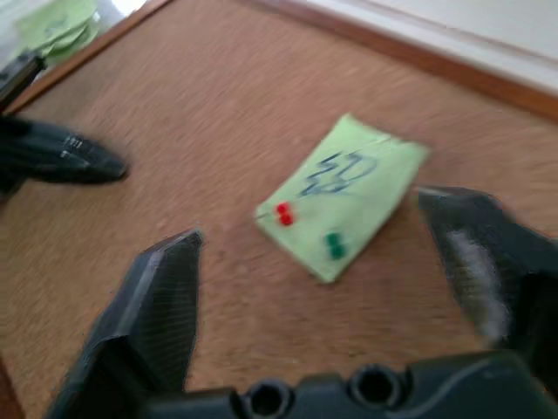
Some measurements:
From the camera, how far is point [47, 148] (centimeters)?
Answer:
19.3
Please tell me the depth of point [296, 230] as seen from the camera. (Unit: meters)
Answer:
0.163
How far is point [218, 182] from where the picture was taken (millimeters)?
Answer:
187
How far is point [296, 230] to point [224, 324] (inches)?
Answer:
2.1
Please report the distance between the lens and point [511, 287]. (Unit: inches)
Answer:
2.5
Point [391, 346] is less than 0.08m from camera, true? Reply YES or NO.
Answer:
NO
